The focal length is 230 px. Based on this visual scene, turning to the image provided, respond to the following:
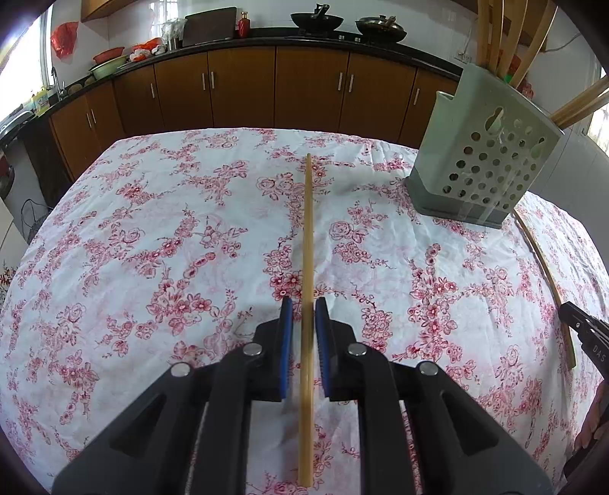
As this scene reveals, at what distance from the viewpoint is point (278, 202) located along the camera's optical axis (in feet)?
0.610

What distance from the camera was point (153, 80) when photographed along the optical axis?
0.915 metres

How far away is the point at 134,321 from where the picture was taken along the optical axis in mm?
112

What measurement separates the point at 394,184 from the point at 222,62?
1267 mm

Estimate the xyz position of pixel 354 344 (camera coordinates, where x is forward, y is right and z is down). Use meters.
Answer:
(0.081, 0.019, 0.036)

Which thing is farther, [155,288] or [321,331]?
[155,288]

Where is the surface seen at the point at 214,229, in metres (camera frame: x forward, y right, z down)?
(0.163, -0.065, -0.014)

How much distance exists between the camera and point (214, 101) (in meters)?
1.083

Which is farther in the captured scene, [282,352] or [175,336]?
[175,336]

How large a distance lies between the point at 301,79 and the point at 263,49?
27.4 cm

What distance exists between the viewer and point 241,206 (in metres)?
0.179

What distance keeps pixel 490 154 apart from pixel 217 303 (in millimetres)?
231

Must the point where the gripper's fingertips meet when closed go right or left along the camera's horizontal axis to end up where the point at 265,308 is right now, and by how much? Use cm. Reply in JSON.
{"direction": "left", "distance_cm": 2.1}

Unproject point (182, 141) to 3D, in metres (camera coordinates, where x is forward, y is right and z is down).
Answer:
(0.253, -0.157, -0.140)

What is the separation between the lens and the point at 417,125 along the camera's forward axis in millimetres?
1130

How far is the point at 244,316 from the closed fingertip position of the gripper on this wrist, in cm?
3.3

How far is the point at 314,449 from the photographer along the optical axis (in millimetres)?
82

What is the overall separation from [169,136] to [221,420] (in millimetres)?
345

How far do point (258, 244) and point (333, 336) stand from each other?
0.291 feet

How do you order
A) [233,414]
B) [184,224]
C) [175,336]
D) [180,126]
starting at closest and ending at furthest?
[233,414] < [175,336] < [184,224] < [180,126]

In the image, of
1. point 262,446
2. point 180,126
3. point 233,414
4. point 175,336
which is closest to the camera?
point 233,414

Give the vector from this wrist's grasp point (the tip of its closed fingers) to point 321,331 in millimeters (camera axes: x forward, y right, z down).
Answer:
(-36, 8, 0)

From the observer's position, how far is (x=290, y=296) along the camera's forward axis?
0.443ft

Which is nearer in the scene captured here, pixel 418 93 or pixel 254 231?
pixel 254 231

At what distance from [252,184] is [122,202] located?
5.30 inches

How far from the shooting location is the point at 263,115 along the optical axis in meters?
1.166

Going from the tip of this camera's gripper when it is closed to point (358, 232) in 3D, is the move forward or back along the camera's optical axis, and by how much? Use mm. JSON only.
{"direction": "forward", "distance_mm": 41}
